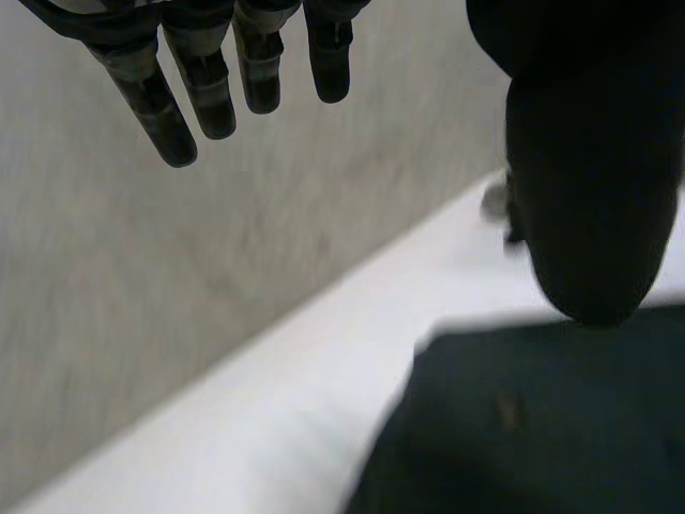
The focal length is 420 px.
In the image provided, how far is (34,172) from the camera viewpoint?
1.719ft

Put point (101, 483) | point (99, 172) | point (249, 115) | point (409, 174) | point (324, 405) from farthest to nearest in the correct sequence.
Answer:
point (409, 174)
point (249, 115)
point (99, 172)
point (101, 483)
point (324, 405)

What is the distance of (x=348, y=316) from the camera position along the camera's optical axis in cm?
58.1

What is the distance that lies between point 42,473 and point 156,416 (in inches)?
5.81

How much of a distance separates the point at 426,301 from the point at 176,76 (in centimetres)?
47.1

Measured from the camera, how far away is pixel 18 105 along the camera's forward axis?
1.686 ft

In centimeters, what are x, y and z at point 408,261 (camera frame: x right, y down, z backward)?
(10.2, 0.2, -66.3)

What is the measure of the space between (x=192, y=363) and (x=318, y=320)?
0.20 meters

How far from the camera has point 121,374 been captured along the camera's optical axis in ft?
1.90

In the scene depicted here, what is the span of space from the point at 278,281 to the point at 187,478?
33.8 centimetres

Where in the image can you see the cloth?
(535,429)

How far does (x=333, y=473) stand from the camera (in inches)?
12.63

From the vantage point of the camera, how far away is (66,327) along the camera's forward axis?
1.794ft

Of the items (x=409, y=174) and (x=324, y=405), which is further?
(x=409, y=174)

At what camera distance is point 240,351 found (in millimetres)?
657

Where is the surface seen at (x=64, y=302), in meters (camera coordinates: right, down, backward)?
(-0.364, 0.055, -0.545)

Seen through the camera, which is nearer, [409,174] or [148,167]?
[148,167]

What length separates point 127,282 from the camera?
58.0 centimetres
